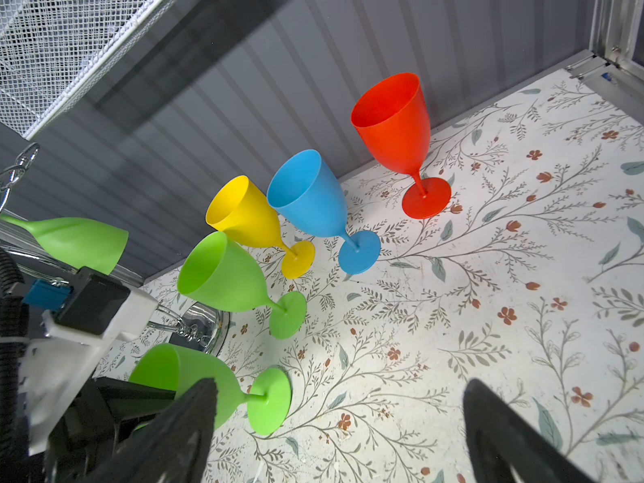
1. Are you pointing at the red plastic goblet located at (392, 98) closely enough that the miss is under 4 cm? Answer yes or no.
no
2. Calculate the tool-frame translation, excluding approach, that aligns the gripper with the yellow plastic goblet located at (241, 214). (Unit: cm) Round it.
13 cm left; 5 cm down
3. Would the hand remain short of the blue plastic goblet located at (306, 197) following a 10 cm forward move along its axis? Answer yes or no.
yes
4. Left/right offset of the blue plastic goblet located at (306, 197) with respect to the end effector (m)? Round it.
0.03 m left
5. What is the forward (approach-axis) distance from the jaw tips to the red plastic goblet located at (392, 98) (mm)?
around 314 mm
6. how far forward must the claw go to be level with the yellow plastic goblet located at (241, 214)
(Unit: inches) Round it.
around 11 in
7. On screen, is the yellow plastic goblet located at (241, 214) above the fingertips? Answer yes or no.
yes
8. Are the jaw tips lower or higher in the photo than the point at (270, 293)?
lower
